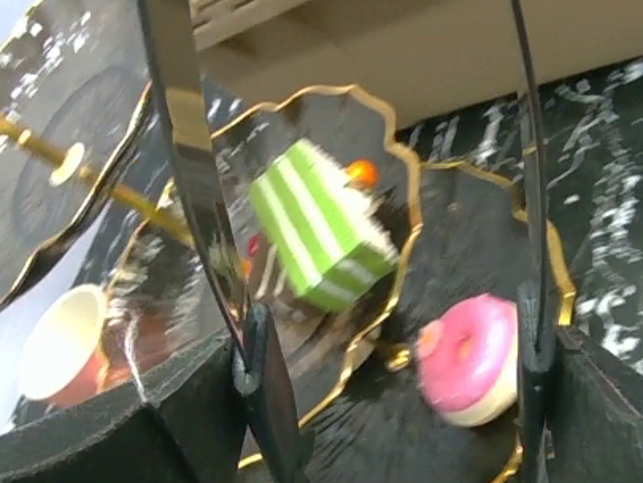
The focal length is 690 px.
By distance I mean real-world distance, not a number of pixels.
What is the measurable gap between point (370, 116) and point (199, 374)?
22.8cm

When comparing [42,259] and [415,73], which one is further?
[415,73]

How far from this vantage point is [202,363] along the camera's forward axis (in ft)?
0.39

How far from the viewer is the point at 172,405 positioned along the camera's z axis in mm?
103

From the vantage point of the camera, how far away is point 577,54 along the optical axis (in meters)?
0.42

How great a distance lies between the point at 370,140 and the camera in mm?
319

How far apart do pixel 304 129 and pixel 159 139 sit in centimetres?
45.8

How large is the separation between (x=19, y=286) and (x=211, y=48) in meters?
0.28

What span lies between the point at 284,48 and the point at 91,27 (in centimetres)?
19.0

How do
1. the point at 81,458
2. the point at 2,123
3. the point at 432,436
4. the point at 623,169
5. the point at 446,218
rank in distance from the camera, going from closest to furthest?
the point at 81,458, the point at 2,123, the point at 432,436, the point at 623,169, the point at 446,218

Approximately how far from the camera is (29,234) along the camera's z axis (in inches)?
8.90

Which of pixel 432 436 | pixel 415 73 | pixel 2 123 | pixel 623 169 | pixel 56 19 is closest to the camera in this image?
pixel 2 123

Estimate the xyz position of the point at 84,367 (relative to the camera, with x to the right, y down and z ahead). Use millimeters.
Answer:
(-147, 81, 463)

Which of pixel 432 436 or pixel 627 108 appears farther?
pixel 627 108

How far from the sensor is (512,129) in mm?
463

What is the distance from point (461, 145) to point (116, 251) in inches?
15.52

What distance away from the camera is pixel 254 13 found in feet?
1.36

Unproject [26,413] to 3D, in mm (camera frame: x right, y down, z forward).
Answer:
(-273, 163, 692)

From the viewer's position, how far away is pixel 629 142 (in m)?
0.40

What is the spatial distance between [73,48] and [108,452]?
0.23 meters

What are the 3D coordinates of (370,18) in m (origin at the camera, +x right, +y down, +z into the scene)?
(0.031, -0.134, 0.418)

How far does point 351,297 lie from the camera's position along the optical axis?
272 mm
